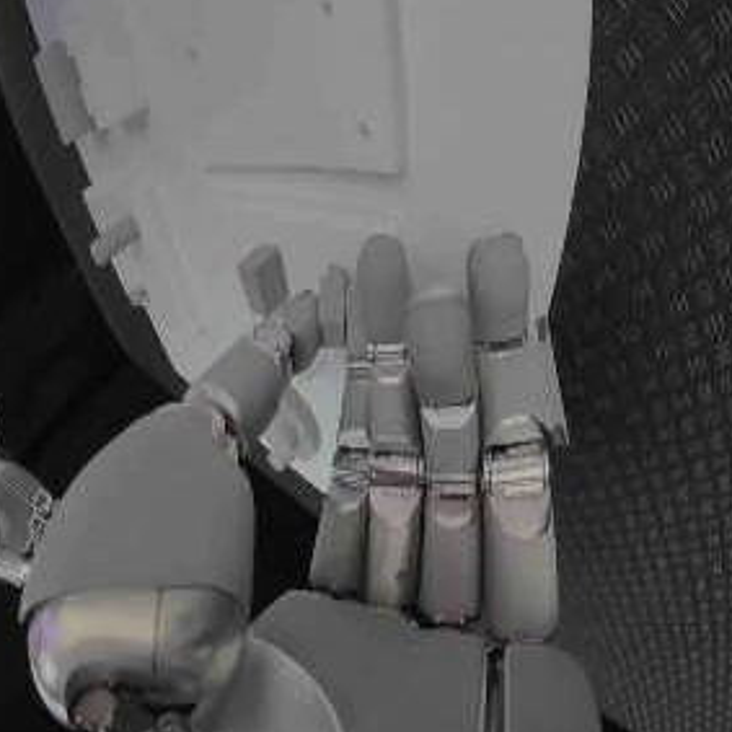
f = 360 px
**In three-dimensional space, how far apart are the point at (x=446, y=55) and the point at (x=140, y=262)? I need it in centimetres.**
~26.4 cm.

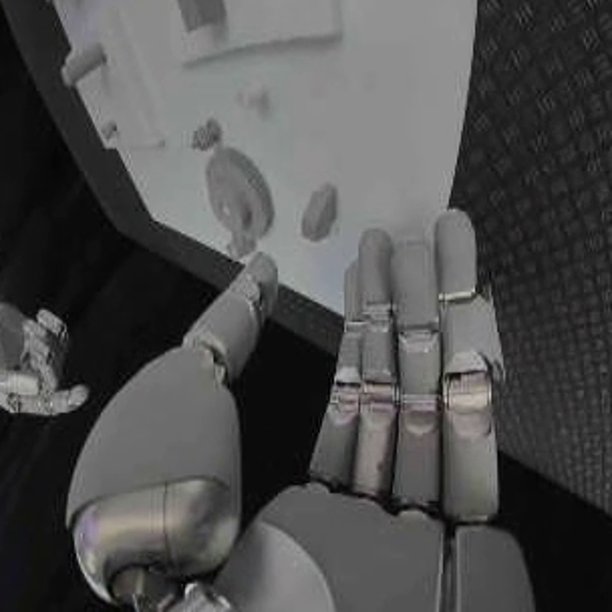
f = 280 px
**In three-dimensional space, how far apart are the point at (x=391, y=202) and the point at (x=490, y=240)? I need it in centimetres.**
~5.2 cm.

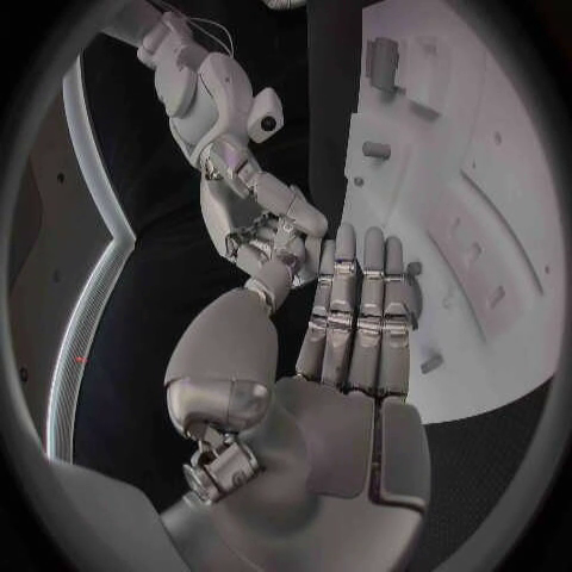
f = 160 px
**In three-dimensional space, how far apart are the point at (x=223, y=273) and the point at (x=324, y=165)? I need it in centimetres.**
~76.1 cm.

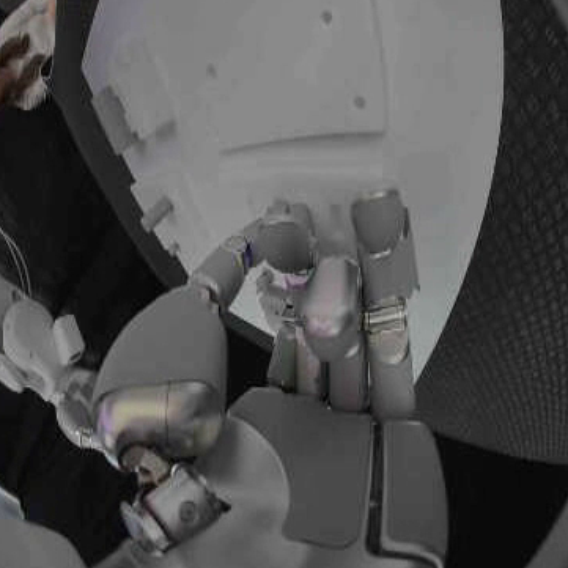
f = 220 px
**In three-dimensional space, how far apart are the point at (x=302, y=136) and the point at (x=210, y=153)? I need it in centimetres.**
~8.5 cm.

